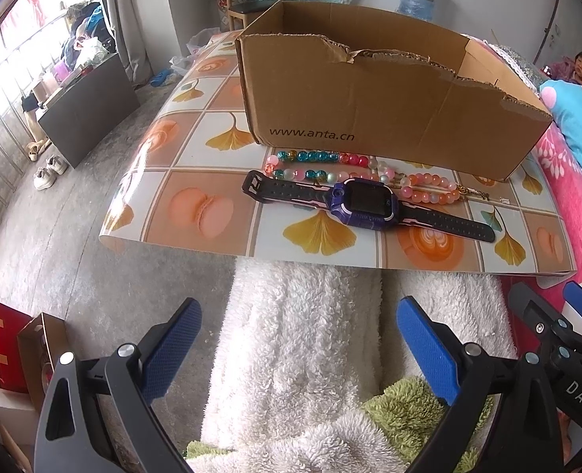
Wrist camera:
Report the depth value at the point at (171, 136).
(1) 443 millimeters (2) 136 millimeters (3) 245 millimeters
3
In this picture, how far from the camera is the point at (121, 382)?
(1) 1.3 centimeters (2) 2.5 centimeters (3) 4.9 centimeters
3
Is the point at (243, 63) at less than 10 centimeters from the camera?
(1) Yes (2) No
2
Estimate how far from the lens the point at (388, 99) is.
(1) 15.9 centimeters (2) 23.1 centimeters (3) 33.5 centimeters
1
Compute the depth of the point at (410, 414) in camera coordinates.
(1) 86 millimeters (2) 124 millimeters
2
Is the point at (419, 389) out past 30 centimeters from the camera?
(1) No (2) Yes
1
